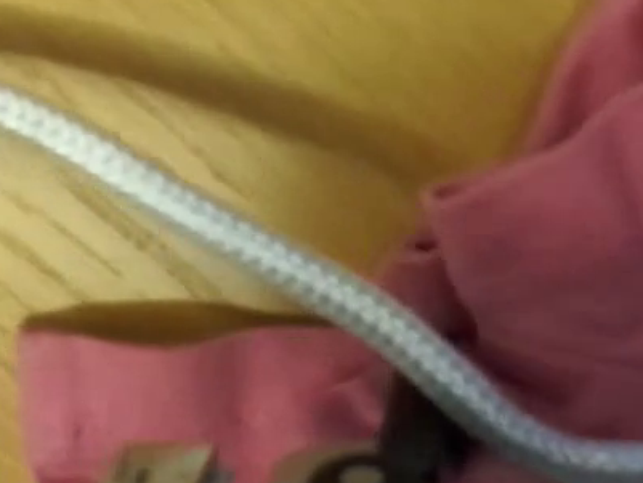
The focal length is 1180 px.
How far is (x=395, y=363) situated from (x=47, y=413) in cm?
5.0

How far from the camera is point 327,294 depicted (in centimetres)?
14.3

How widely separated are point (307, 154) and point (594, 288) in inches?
1.61

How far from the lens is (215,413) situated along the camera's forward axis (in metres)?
0.157

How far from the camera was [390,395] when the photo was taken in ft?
0.480

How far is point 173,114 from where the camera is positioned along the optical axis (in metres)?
0.154

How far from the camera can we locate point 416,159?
15.3cm

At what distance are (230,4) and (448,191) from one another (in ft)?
0.116

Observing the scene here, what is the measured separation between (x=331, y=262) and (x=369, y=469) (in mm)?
32

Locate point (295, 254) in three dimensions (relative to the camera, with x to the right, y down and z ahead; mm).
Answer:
(-3, 2, 145)

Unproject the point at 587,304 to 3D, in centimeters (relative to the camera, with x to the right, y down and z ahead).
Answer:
(3.3, 0.8, 14.1)

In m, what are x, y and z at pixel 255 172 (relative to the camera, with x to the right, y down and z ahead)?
(-0.008, -0.009, 0.155)

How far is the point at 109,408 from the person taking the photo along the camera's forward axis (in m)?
0.160

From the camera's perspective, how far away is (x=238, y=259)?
147mm

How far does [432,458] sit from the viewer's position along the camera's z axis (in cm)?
13.0

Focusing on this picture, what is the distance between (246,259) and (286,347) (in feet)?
0.049

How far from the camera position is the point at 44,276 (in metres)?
0.162

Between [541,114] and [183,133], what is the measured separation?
0.046m
